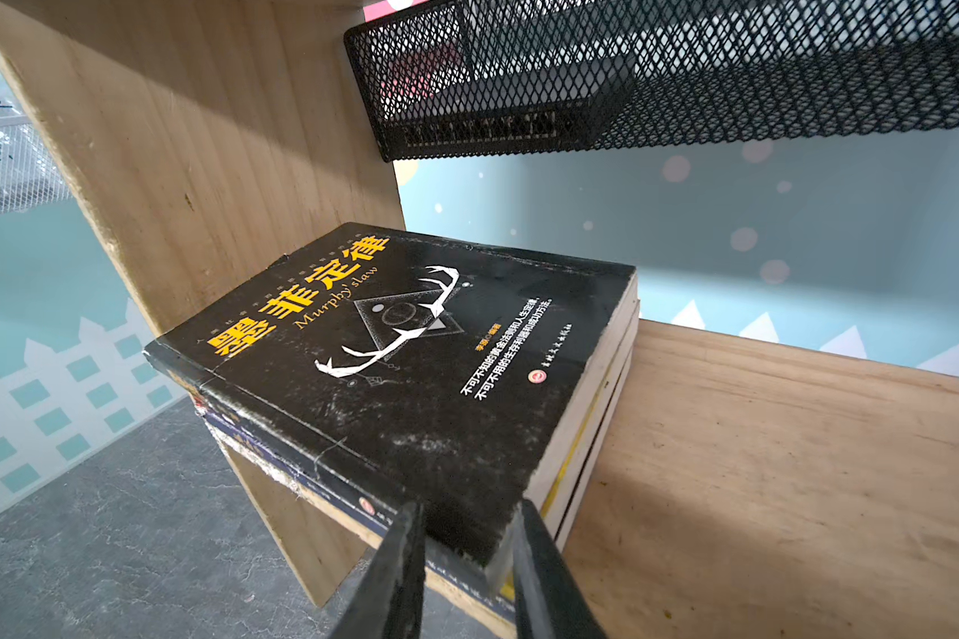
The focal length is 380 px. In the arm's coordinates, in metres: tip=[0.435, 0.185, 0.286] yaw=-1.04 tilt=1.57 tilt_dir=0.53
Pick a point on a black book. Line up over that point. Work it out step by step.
Black book: at (407, 364)
Spot straight below the gripper: (465, 539)
Gap right in the picture ≈ -0.022 m
Gap up in the picture ≈ 0.067 m
Picture right, in the arm's axes = (cos(yaw), sin(yaw)) = (cos(-1.04), sin(-1.04)) = (0.506, -0.862)
Picture up, in the arm's axes = (-sin(yaw), cos(yaw)) = (0.862, 0.506)
Move = gap right × picture right + gap up × picture up = -0.022 × (0.506, -0.862) + 0.067 × (0.862, 0.506) = (0.047, 0.053) m
Goal = tip + move = (0.435, 0.185) + (0.047, 0.053) = (0.482, 0.238) m
Distance to move = √(0.047² + 0.053²) = 0.071 m
Lined up before moving (within 0.02 m)? 0.071 ≥ 0.02, so no
